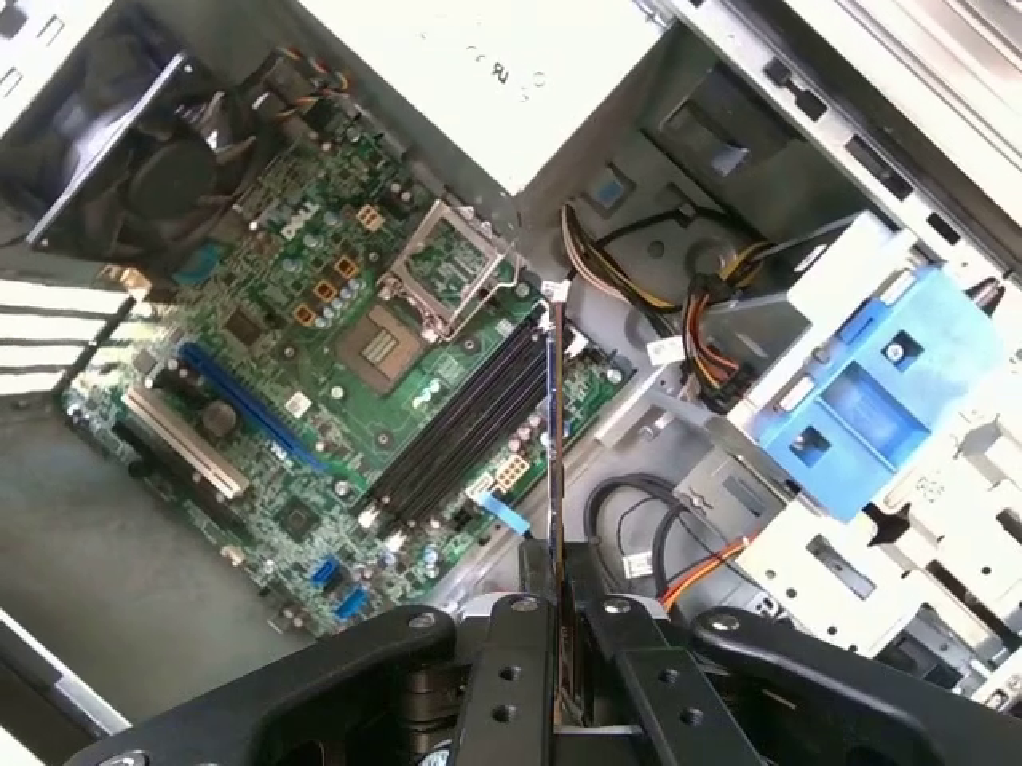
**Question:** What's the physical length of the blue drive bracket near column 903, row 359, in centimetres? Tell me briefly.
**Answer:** Somewhere around 8.1 centimeters.

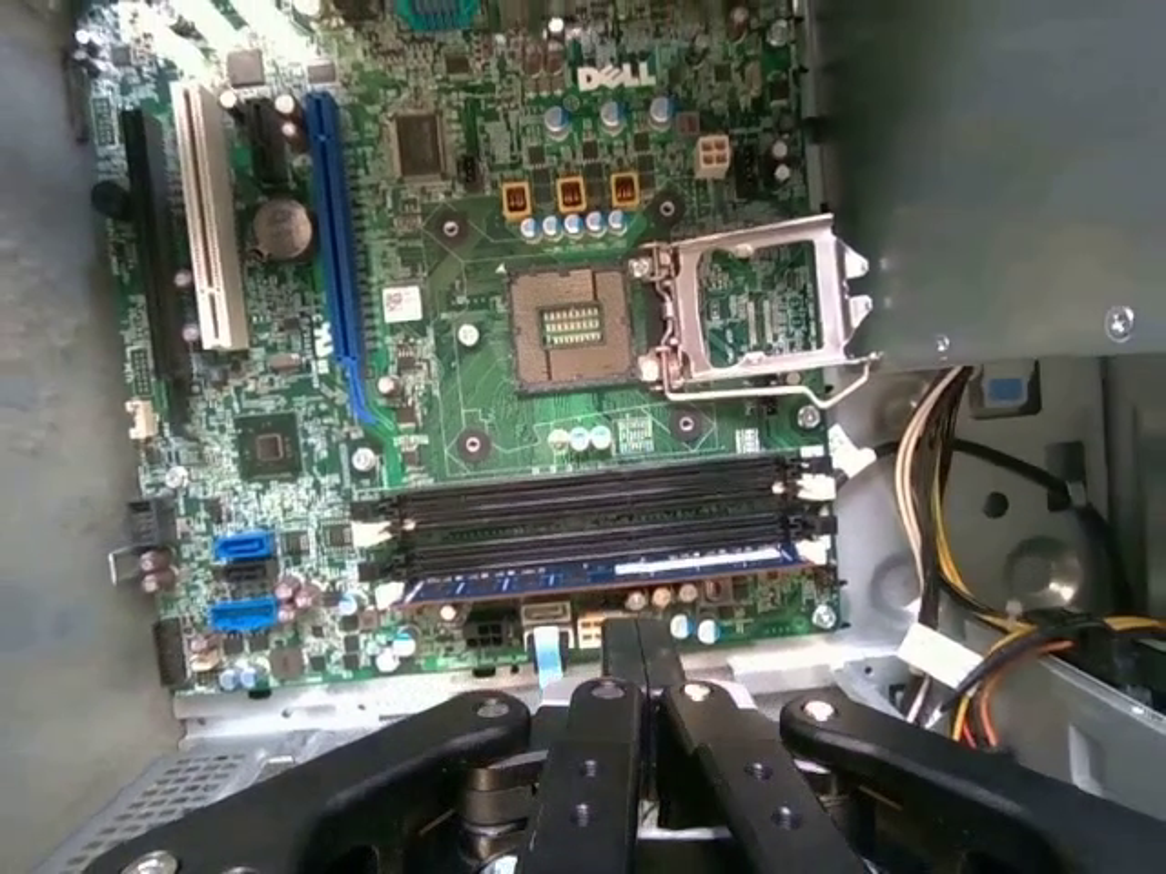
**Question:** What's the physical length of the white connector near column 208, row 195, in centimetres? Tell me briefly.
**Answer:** Somewhere around 8.6 centimeters.

